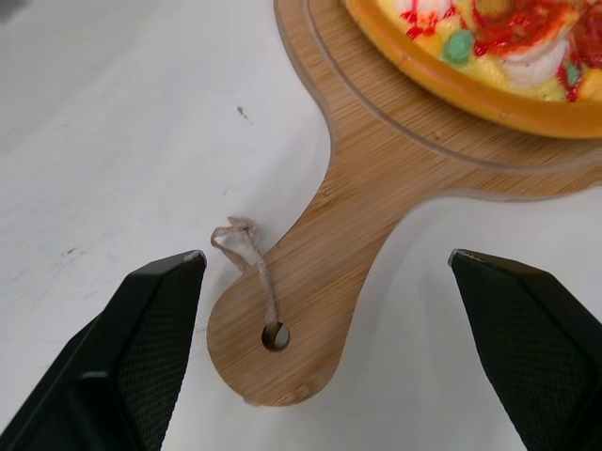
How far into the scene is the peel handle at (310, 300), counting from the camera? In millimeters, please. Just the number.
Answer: 124
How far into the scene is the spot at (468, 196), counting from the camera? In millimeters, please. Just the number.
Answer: 142
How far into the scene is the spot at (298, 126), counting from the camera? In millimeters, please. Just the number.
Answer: 146
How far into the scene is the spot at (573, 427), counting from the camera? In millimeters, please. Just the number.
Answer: 60
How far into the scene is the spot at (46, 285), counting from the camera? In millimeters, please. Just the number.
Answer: 129
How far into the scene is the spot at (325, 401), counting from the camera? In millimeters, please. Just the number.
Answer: 123
